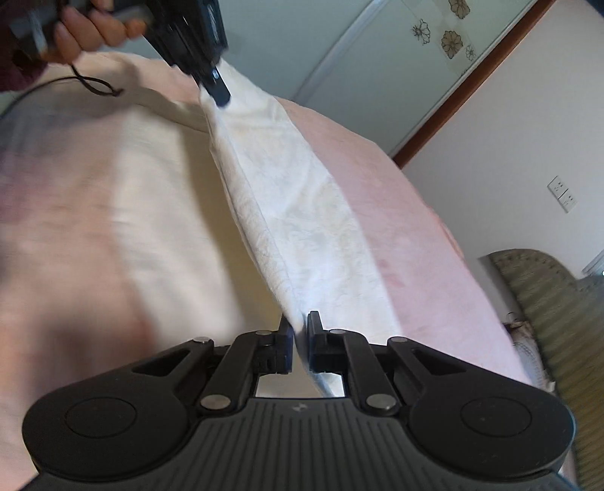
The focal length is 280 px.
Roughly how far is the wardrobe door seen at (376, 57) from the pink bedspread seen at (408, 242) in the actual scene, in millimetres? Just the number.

933

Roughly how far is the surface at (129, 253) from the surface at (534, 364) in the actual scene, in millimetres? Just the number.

1261

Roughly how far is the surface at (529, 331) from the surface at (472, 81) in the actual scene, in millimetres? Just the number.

1430

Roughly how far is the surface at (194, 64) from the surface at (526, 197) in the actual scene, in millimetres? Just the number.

1586

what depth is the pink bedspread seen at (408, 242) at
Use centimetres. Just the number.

53.5

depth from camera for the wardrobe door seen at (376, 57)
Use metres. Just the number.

0.953

